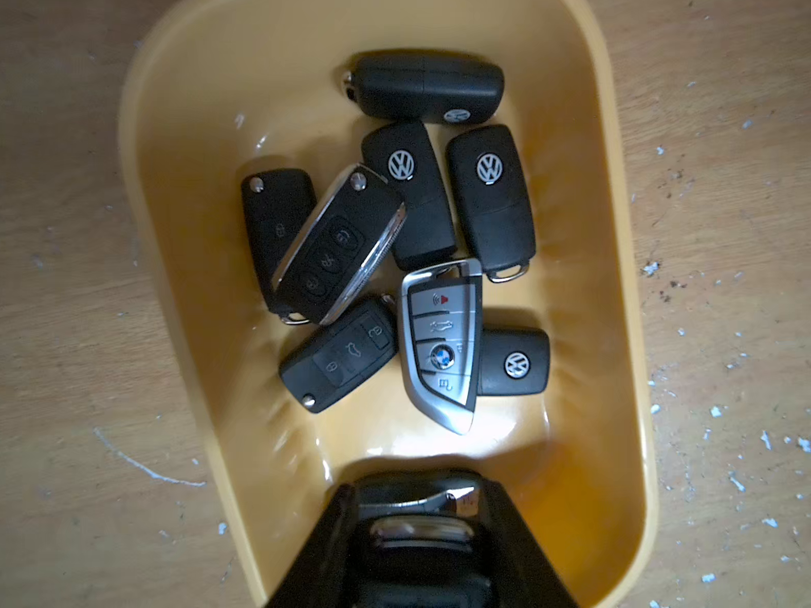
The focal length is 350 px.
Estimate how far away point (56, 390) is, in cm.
18.7
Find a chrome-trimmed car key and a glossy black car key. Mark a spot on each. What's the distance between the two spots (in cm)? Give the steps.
Chrome-trimmed car key: at (340, 246), depth: about 15.6 cm
Glossy black car key: at (350, 347), depth: about 17.1 cm
Gap across the image: about 4.5 cm
Depth gap = 17.1 - 15.6 = 1.5 cm
Total distance = sqrt(gap across the image^2 + depth gap^2) = sqrt(4.5^2 + 1.5^2) = 4.7 cm
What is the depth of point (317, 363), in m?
0.172
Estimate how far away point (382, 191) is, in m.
0.154
